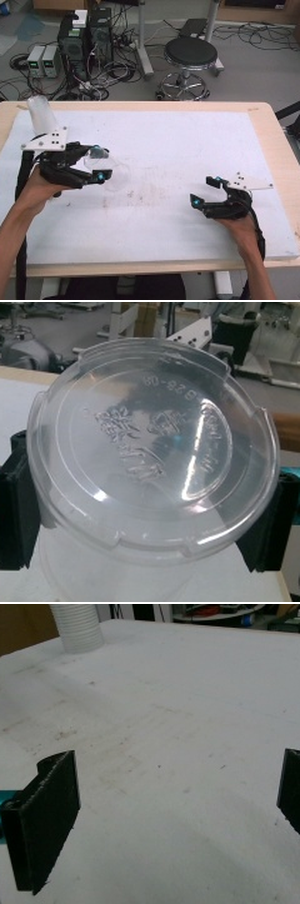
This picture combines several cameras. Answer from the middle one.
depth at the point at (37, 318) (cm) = 376.7
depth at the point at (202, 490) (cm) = 7.7
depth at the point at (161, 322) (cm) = 326.1
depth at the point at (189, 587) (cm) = 27.4
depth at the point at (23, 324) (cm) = 342.1
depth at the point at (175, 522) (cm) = 7.3
